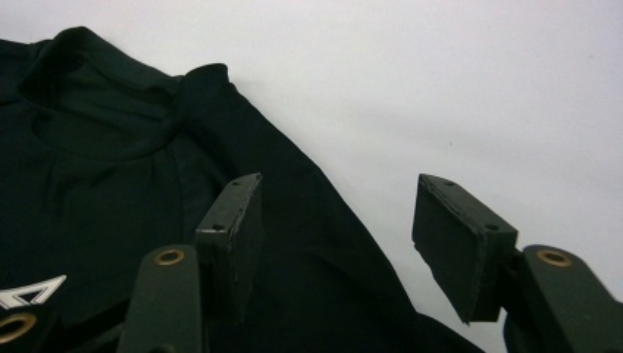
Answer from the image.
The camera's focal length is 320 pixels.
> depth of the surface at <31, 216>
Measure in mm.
The depth of the surface at <31, 216> is 166 millimeters.
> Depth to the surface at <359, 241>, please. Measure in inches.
The surface at <359, 241> sits 5.4 inches from the camera.
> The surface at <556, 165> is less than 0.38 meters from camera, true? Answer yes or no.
yes
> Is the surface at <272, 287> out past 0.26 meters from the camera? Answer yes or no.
no
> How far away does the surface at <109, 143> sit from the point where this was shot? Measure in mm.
In this image, the depth of the surface at <109, 143> is roughly 189 millimeters.
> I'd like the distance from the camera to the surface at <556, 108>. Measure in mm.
From the lens, the surface at <556, 108> is about 186 millimeters away.
